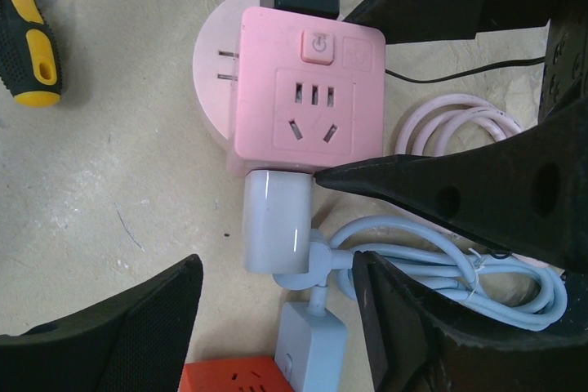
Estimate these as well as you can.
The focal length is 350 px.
tool tip to the screwdriver along axis:
98mm
the screwdriver sideways correction:
Left: 136mm
